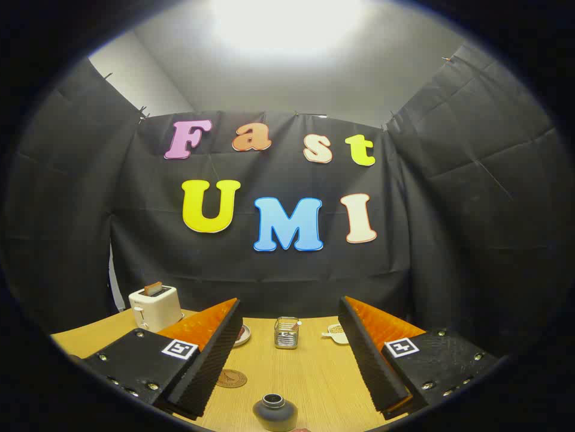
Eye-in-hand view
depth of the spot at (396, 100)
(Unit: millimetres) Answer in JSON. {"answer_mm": 1556}
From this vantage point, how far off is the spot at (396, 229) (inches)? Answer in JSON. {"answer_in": 36.5}
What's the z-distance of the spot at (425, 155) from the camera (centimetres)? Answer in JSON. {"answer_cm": 80.6}
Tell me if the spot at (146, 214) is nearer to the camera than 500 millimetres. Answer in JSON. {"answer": false}
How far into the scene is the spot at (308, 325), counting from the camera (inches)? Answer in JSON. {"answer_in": 26.0}
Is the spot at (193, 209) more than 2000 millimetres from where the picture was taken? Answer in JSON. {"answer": false}
